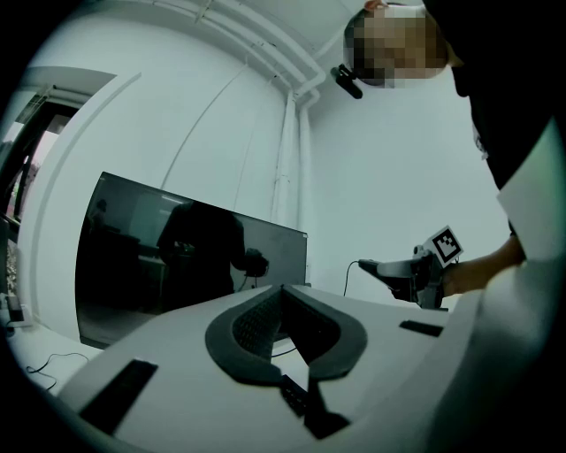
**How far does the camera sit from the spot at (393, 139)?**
Along the camera's viewing axis, the spot at (393, 139) is 26.7 inches out.

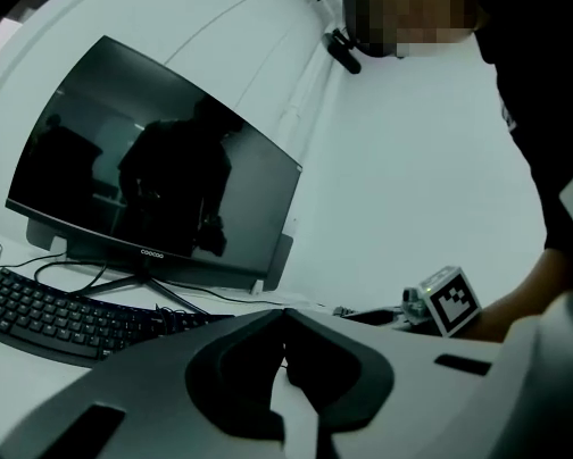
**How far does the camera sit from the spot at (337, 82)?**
Along the camera's viewing axis, the spot at (337, 82) is 36.5 inches out.

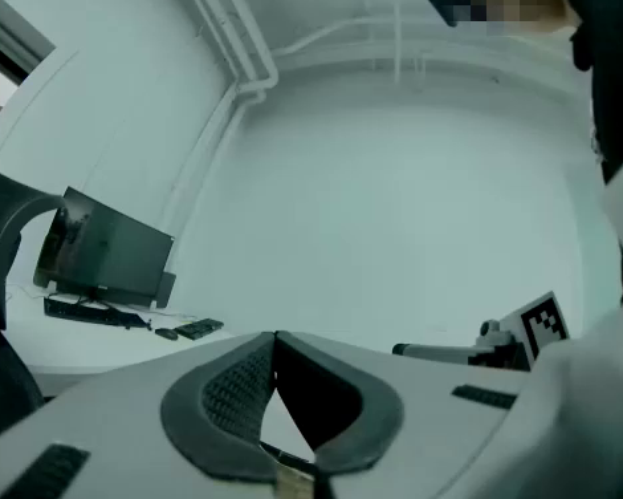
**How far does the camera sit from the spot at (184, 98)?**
Along the camera's viewing axis, the spot at (184, 98) is 39.8 inches out.

